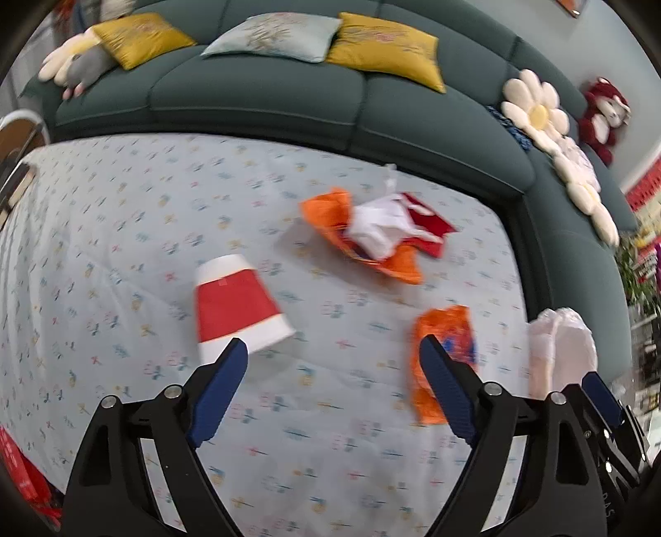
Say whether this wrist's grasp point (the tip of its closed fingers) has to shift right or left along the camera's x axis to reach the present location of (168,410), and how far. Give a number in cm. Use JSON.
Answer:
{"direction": "left", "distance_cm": 5.3}

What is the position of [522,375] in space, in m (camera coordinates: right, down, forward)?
(0.270, 0.151, 0.260)

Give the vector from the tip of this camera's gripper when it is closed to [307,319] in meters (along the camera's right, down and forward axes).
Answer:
(-0.023, 0.016, 0.116)

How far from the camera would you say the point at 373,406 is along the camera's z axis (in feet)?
0.717

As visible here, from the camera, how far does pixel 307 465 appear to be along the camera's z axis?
180mm

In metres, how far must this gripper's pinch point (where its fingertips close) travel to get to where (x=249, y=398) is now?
0.132

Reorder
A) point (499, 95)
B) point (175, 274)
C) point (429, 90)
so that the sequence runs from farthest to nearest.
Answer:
1. point (499, 95)
2. point (429, 90)
3. point (175, 274)

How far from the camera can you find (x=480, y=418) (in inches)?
2.42

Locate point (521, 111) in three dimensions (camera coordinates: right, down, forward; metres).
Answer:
(0.944, -0.778, 0.812)

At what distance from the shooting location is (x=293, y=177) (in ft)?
1.073

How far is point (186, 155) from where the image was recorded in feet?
1.020

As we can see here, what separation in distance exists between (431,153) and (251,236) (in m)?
0.653

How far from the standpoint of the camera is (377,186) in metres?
0.350

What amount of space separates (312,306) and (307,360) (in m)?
0.055

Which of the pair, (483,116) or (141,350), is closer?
(141,350)

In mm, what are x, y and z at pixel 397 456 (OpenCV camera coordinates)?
(66, 187, 197)

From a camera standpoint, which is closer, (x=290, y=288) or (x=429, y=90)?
(x=290, y=288)

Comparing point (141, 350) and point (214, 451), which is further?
point (141, 350)

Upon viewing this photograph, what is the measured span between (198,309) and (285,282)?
0.313 ft

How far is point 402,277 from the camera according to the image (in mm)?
259

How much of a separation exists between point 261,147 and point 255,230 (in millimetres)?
155

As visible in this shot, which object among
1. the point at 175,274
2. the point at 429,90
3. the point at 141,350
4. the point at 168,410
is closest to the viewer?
the point at 168,410

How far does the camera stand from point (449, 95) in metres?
0.708

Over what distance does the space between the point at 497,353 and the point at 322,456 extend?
247 mm

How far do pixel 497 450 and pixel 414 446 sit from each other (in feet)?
0.691

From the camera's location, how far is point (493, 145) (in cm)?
66.0

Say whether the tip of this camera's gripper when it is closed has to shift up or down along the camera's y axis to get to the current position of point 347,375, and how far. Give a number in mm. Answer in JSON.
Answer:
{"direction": "down", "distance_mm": 68}
